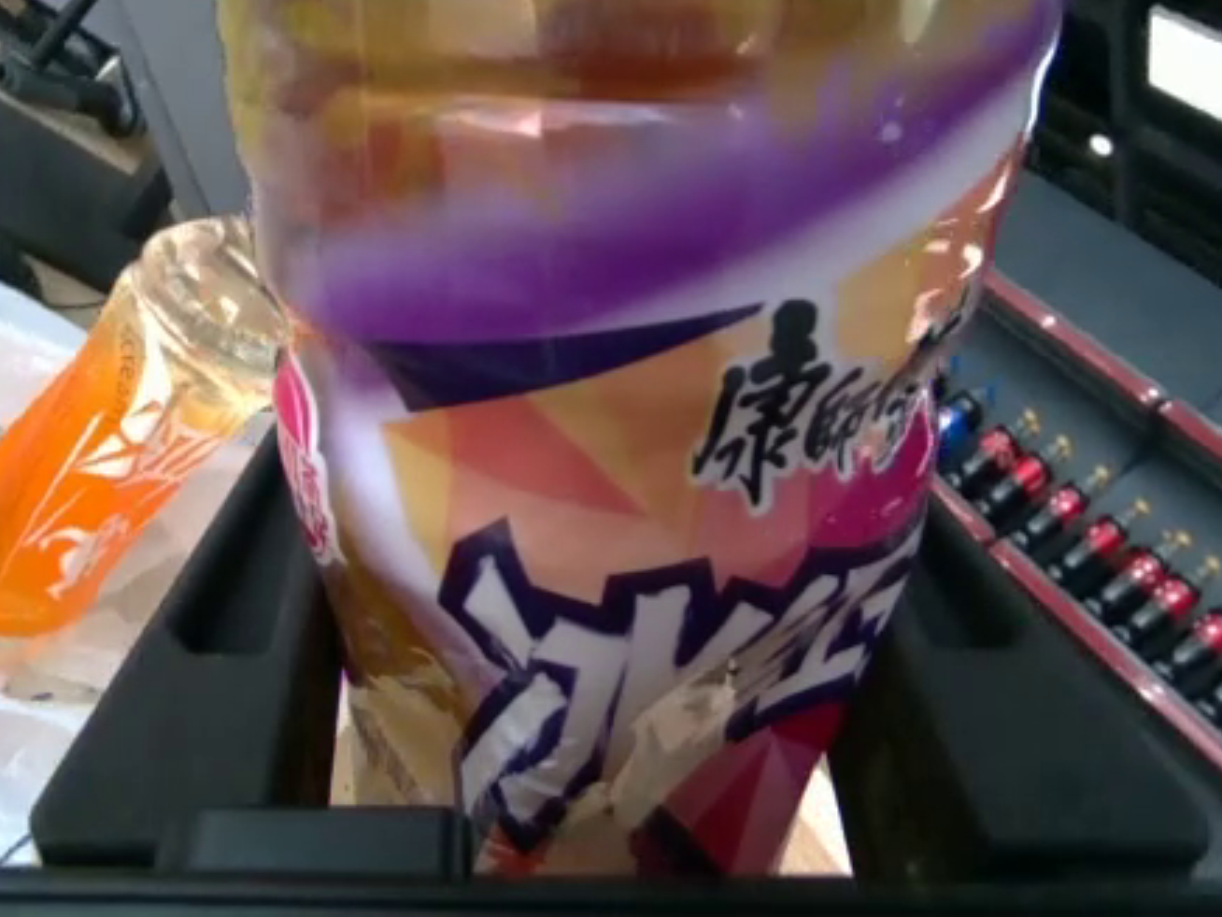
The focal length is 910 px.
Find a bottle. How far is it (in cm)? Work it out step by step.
Position in the image: (26, 537)
Edge pixels: (49, 388), (174, 491)
Apparent size = √((174 − 49)² + (491 − 388)²) = 162 px
Actual size ≈ 5.5 cm
Distance = focal length × actual size / apparent size = 910 × 5.5 / 162 = 30.9 cm
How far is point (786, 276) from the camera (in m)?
0.059
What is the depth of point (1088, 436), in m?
1.802
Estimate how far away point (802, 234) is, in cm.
5.8
